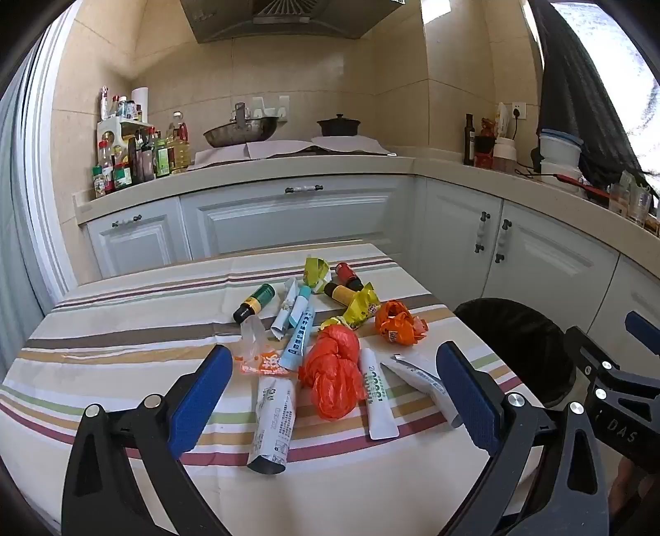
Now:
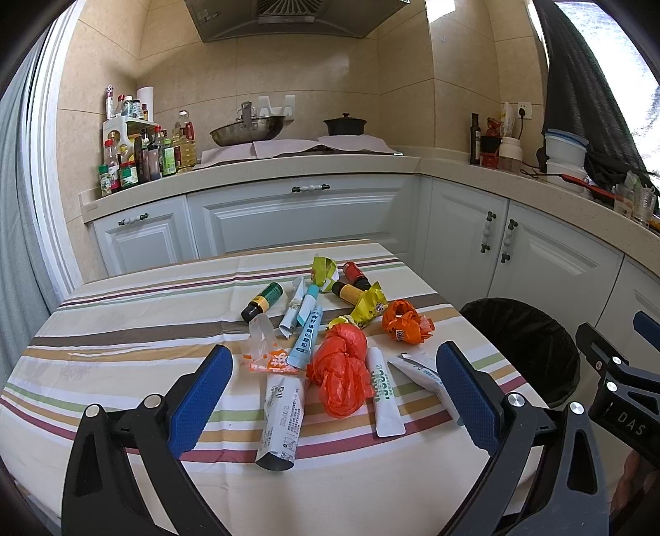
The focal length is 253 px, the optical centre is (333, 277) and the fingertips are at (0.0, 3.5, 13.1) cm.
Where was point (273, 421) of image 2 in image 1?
[264, 424]
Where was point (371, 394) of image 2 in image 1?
[363, 396]
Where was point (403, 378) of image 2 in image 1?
[396, 379]
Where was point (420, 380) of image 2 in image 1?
[414, 382]
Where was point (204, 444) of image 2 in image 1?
[198, 446]
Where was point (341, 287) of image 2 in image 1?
[333, 288]
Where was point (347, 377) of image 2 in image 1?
[338, 379]
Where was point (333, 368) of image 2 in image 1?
[324, 370]
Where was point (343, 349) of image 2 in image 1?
[335, 351]
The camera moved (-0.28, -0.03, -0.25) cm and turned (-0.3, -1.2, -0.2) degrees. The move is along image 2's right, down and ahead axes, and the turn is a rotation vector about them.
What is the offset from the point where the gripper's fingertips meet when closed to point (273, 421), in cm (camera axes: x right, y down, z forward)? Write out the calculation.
Match in image 1: (264, 424)
Lens distortion: too large to triangulate
Estimated depth ≈ 15.9 cm
Right of the camera ≈ -4.4 cm
Down from the camera ≈ 10.5 cm
Offset = (right, down, depth) - fingertips = (-4.4, 10.5, 15.9) - (0.0, 3.5, 13.1) = (-4.4, 7.0, 2.8) cm
If I closed now, would that point be between the fingertips? no
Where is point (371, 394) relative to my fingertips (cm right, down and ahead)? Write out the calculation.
Match in image 1: (363, 396)
Lens distortion: small
Corrected for the turn = (363, 396) rotated by (0.3, 1.2, 0.2) degrees = (368, 395)
Parallax in x = 368 - 371 = -3 px, too small to triangulate
Estimated depth ≈ 18.5 cm
Right of the camera ≈ 3.0 cm
Down from the camera ≈ 9.4 cm
Offset = (right, down, depth) - fingertips = (3.0, 9.4, 18.5) - (0.0, 3.5, 13.1) = (3.0, 5.9, 5.4) cm
If I closed now, would that point be between the fingertips? no
